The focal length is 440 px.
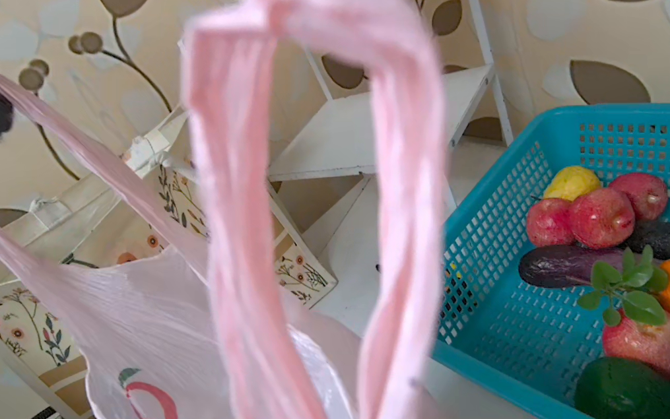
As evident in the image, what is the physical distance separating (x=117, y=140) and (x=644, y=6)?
0.707 m

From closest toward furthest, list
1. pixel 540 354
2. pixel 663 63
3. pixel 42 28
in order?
pixel 540 354 → pixel 663 63 → pixel 42 28

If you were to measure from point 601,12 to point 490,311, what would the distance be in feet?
1.161

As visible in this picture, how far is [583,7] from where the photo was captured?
537mm

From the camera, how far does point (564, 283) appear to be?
0.455 metres

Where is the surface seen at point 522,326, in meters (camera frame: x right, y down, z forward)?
(0.199, 0.117, 0.459)

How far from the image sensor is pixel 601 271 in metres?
0.353

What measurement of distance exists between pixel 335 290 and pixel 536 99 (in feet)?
1.314

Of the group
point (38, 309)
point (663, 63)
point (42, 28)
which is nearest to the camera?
point (38, 309)

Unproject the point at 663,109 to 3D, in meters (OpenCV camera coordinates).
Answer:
(0.343, -0.096, 0.457)

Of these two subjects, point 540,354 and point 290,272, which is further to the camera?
point 290,272

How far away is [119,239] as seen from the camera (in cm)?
46.6

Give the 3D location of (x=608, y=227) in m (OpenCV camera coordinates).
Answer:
(0.271, 0.018, 0.431)

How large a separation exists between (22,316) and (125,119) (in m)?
0.323

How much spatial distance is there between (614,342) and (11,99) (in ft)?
1.417

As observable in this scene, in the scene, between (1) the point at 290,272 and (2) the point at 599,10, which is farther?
(1) the point at 290,272

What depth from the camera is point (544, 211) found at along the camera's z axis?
1.622ft

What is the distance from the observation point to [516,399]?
304 millimetres

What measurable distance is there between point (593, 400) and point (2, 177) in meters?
0.739

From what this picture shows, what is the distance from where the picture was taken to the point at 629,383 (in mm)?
310

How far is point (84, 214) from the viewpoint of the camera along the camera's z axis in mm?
619

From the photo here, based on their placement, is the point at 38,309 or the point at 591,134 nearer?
the point at 38,309

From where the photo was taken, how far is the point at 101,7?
0.649m
